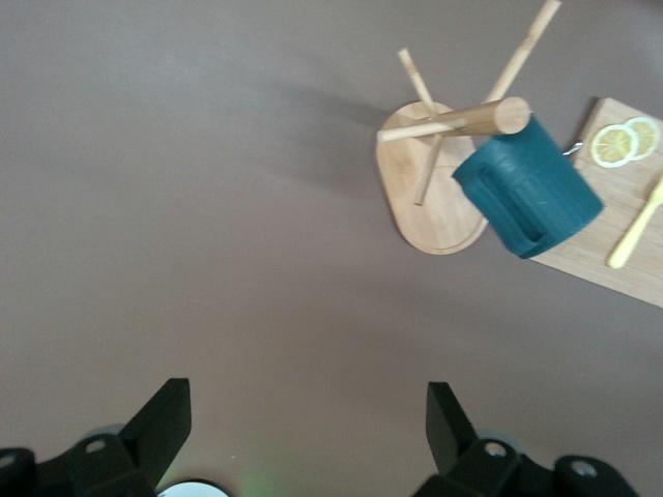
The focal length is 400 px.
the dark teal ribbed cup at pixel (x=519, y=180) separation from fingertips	23.8 centimeters
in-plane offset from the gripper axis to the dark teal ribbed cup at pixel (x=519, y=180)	right: 15.1 centimeters / up: 10.5 centimeters
